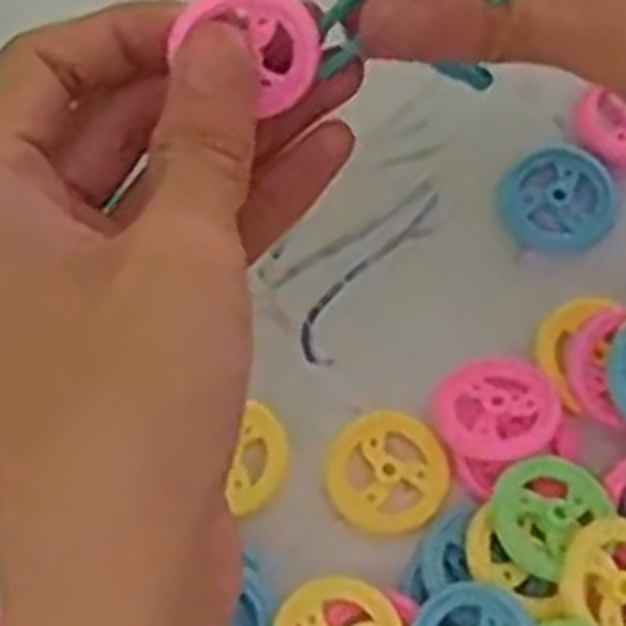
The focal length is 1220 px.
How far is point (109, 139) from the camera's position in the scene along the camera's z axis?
0.249 m

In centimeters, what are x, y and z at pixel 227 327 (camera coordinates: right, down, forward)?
(-1.5, 0.2, 20.4)

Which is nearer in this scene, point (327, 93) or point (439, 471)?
point (327, 93)

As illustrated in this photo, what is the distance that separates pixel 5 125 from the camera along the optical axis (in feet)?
0.748

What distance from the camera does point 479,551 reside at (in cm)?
28.2

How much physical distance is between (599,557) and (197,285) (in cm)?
12.7

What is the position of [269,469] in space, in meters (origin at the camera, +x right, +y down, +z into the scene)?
(-0.011, 0.038, 0.300)

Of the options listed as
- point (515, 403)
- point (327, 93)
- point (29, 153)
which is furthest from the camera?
point (515, 403)

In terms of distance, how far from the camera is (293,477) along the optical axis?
301mm

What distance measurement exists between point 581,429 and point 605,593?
0.042 meters

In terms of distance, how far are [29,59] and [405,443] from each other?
0.130m

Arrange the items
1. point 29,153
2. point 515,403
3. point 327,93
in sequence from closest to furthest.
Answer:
point 29,153 → point 327,93 → point 515,403

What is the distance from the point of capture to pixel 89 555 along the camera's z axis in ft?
0.624

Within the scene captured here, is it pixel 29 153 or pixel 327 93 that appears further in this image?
pixel 327 93

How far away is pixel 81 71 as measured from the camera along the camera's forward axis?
241 millimetres

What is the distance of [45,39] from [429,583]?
0.489ft

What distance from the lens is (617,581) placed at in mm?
277

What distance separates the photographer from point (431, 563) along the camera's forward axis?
0.288 m

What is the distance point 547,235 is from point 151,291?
5.85 inches

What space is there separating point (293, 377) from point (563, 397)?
0.067 m

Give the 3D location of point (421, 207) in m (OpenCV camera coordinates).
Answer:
(0.028, -0.028, 0.321)

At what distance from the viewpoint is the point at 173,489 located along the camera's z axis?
193 millimetres
